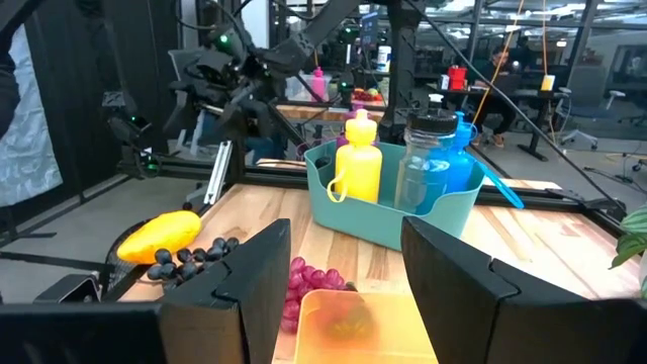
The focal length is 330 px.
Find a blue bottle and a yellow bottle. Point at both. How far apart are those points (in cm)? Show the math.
Blue bottle: at (461, 161), depth: about 50.3 cm
Yellow bottle: at (358, 161), depth: about 49.5 cm
Offset in the image plane: about 15.9 cm
Depth offset = 50.3 - 49.5 = 0.8 cm
Total distance = sqrt(offset in the image plane^2 + depth offset^2) = sqrt(15.9^2 + 0.8^2) = 15.9 cm
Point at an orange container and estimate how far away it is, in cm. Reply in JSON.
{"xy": [360, 328], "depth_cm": 31.9}
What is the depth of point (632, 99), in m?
4.152
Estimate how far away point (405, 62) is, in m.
0.615
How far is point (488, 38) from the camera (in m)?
4.055
